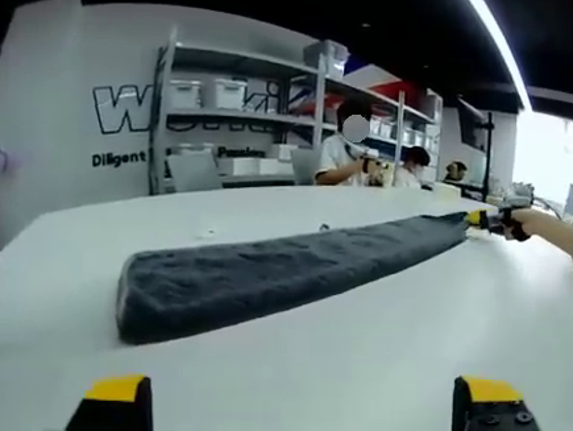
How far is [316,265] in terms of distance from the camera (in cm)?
33.1

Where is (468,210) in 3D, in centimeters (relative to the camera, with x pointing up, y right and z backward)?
(4.8, 78.5, -102.5)

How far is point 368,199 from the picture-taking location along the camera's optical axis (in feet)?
3.284

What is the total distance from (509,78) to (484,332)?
572.4cm

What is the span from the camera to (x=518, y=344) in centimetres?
17.7

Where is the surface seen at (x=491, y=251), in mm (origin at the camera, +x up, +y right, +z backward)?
(-62, 437, -472)

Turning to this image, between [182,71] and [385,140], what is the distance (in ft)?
8.821

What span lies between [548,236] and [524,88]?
15.167 feet

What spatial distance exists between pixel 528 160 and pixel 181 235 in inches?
257.65

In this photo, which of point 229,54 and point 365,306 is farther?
point 229,54

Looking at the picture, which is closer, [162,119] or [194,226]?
[194,226]

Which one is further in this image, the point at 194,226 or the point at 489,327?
the point at 194,226

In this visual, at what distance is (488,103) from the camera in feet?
15.311

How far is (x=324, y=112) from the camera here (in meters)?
3.471

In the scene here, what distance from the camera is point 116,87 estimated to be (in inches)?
79.38

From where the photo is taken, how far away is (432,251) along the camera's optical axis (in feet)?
1.411

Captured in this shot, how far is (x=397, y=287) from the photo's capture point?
30.9cm

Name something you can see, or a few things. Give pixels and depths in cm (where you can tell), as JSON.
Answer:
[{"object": "grey towel", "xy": [283, 273], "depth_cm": 30.4}, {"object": "surface stand shelves", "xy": [244, 108]}]
